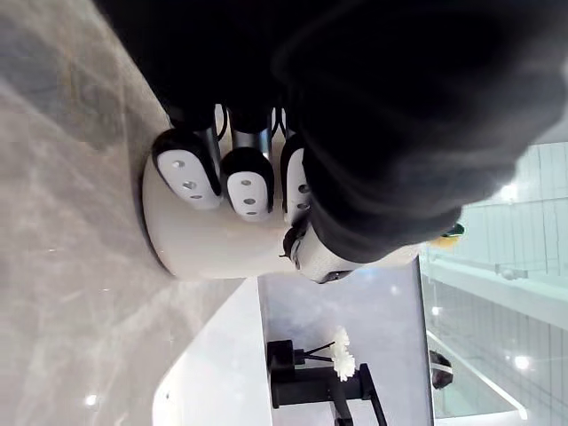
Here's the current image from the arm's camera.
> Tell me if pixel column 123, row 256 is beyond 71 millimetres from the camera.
Yes
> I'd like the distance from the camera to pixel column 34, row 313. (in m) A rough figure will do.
Approximately 0.06 metres
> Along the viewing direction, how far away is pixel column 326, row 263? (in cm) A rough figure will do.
Approximately 9 centimetres
